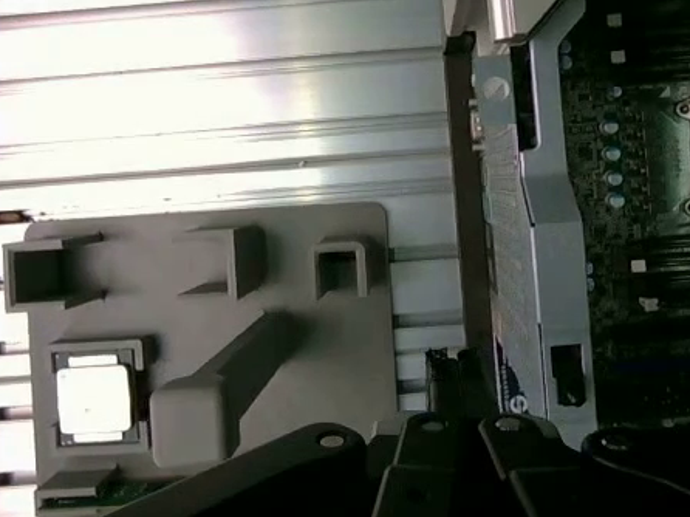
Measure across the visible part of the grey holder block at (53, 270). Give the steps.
Actual span ≈ 3.8 cm
Edges: (51, 238), (57, 307)
Apparent span = √((57 − 51)² + (307 − 238)²) = 69 px
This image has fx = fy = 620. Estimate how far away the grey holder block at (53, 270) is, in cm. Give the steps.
Distance from the camera = focal length × actual span ÷ apparent span = 620 × 3.8 ÷ 69 = 34.1 cm
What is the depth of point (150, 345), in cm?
36.1
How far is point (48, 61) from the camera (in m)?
0.372
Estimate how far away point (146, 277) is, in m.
0.362
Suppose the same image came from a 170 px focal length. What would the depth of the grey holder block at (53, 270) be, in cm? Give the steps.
Distance from the camera = focal length × actual span ÷ apparent span = 170 × 3.8 ÷ 69 = 9.4 cm
